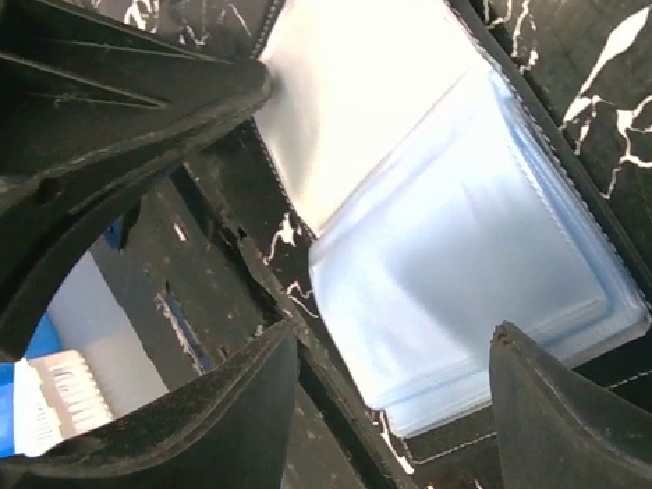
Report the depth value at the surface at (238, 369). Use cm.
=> 11.1 cm
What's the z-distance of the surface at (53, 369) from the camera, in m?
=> 0.478 m
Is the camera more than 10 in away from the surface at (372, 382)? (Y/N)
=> N
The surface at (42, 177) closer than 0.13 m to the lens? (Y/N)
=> N
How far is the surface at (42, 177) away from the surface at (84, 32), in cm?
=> 5.6 cm
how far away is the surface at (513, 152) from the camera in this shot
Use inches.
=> 5.4 in
